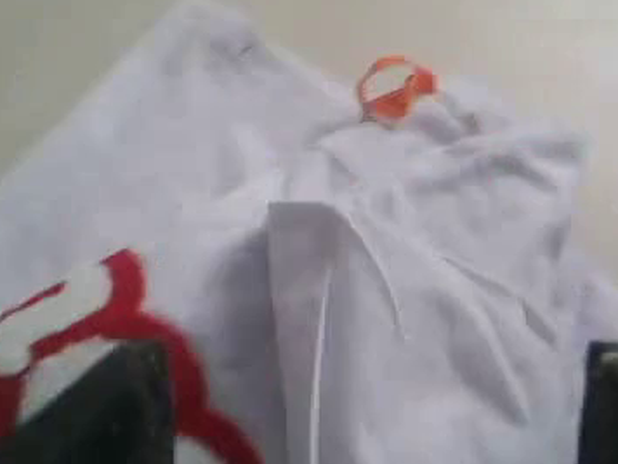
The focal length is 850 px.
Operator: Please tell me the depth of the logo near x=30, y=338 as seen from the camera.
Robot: 30.2 centimeters
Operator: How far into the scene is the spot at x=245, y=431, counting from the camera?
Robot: 30.0 centimeters
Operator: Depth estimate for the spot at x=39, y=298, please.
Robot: 31.1 centimeters
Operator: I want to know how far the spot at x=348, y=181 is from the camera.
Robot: 36.2 centimeters
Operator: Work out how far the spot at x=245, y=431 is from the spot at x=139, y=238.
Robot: 9.1 centimeters
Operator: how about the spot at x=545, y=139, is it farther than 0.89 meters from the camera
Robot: No
